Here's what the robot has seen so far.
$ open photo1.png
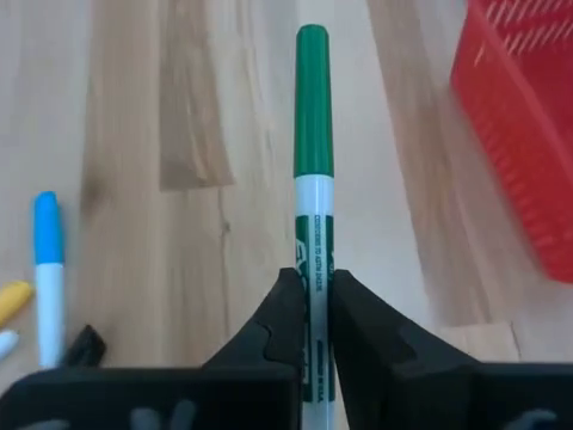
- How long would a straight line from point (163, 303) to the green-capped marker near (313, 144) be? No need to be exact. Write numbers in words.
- thirteen centimetres
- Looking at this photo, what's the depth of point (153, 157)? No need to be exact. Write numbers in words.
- twenty-one centimetres
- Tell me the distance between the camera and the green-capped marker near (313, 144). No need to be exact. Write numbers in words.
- eleven centimetres
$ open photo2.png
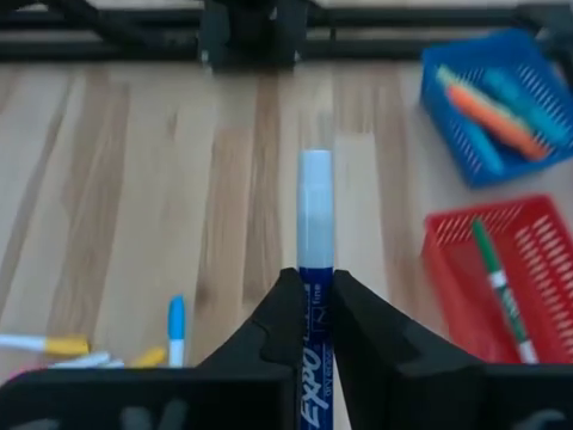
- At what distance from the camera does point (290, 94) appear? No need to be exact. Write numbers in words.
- forty-five centimetres
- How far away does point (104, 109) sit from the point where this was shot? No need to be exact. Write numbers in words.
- forty-four centimetres
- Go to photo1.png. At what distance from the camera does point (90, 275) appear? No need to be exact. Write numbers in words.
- nineteen centimetres
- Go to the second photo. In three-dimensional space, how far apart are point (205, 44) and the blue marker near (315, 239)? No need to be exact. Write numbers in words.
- forty-one centimetres
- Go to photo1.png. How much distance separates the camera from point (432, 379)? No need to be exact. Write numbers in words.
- four centimetres
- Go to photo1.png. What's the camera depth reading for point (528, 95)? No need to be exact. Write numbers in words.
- sixteen centimetres
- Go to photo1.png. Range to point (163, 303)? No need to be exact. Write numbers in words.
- nineteen centimetres
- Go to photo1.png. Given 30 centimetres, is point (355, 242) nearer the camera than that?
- yes
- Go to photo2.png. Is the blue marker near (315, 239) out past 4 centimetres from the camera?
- yes
